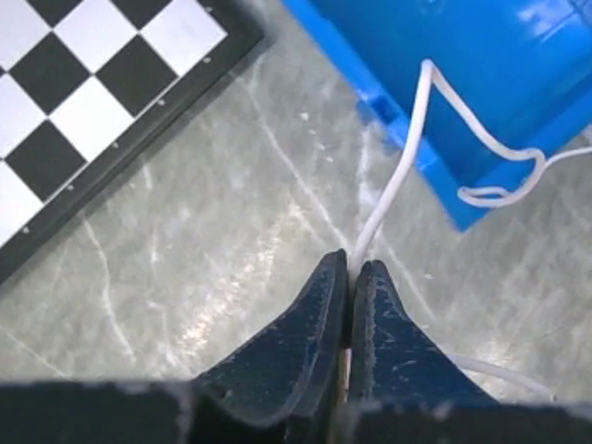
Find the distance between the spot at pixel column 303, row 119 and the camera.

0.398 m.

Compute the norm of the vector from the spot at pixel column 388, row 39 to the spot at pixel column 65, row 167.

0.200 m.

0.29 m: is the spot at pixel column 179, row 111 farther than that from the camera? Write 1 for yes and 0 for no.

1

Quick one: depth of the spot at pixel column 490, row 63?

0.378 m.

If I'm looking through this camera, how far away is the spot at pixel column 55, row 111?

0.399 m.

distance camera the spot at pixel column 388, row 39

0.387 m.

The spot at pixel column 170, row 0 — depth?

0.388 m.

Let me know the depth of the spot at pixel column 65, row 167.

0.399 m.

